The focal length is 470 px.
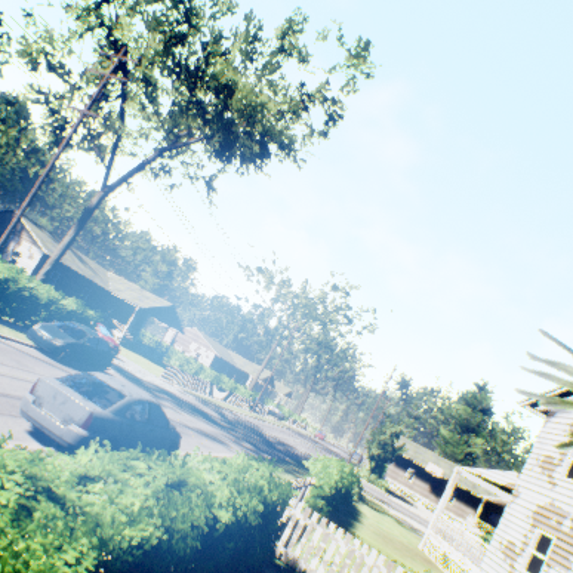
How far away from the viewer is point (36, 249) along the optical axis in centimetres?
4139

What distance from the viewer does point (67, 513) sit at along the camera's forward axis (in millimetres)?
3510

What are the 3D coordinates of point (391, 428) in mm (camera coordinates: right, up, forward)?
(10488, -14614, 48957)

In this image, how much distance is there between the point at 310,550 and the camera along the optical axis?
10026 millimetres

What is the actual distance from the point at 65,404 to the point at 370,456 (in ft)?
147

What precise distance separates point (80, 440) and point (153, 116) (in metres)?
28.6

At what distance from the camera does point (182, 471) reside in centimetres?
541

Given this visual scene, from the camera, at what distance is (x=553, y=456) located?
18.6 m

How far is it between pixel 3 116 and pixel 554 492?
3511 inches

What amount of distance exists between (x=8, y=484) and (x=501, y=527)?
20.7 m

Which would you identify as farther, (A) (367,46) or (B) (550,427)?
(A) (367,46)

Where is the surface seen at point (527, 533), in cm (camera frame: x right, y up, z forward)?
(855, -891, 1752)

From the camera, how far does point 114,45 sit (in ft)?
78.6

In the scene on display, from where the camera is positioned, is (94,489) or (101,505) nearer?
(101,505)

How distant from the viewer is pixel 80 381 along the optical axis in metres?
9.78

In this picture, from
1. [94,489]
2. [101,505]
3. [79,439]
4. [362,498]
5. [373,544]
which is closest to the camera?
[101,505]

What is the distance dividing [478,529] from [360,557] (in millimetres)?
50796

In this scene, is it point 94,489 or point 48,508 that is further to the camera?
point 94,489

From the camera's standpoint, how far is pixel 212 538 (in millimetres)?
5409

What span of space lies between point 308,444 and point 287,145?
39134 millimetres

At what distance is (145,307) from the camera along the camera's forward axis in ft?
160

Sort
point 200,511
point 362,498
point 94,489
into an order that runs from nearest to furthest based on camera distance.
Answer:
1. point 94,489
2. point 200,511
3. point 362,498

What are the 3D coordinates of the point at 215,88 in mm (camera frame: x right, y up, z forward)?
(-3639, 9797, 23778)
